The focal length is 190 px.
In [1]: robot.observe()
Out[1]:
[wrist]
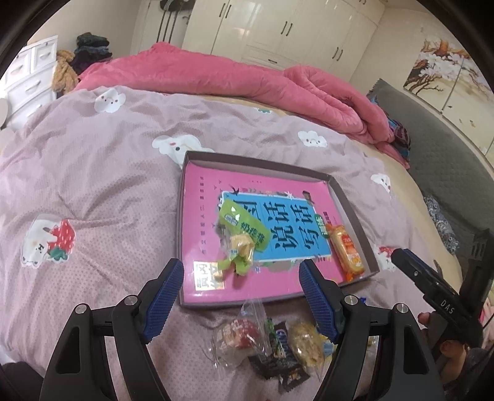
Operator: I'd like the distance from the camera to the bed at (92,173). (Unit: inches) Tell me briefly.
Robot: Maybe 8.4 in.
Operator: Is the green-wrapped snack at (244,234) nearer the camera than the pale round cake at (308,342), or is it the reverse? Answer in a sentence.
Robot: The pale round cake is closer to the camera.
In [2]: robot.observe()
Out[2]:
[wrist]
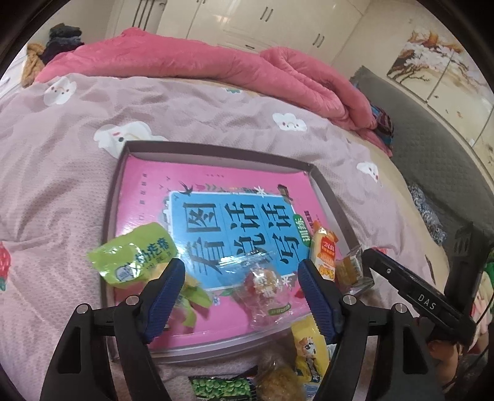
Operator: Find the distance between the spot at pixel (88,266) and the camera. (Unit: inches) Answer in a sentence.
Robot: I'd say 4.8 in.
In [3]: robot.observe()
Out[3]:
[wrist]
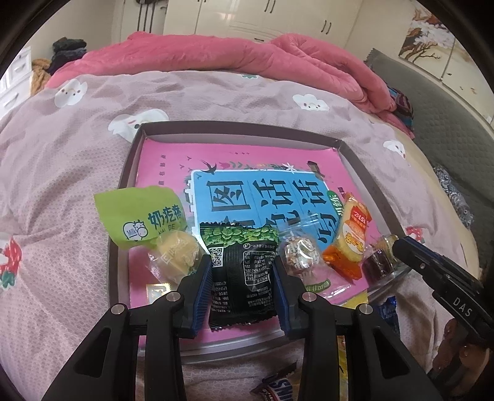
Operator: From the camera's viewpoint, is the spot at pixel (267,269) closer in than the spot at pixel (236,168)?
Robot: yes
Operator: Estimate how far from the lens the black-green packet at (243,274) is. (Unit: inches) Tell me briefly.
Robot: Around 4.1 in.
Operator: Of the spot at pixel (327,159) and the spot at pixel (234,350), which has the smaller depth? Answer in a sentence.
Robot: The closer one is the spot at pixel (234,350).
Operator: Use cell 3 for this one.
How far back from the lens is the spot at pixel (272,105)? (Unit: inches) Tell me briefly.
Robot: 12.5 in, roughly.
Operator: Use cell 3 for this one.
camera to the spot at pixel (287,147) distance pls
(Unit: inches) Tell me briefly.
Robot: Roughly 10.1 in.
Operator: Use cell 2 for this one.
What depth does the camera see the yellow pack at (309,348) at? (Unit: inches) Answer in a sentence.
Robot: It's about 4.7 in away.
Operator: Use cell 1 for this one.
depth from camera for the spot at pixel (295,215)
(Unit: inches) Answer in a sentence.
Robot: That's 12.0 in.
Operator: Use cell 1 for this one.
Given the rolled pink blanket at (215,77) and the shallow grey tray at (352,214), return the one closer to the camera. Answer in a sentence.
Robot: The closer one is the shallow grey tray.
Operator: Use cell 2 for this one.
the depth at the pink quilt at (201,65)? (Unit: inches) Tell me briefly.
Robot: Maybe 17.8 in.
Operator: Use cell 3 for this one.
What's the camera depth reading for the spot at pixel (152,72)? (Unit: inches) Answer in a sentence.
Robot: It's roughly 12.1 in from the lens.
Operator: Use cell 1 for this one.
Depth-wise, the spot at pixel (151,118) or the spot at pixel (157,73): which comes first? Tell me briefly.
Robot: Looks like the spot at pixel (151,118).
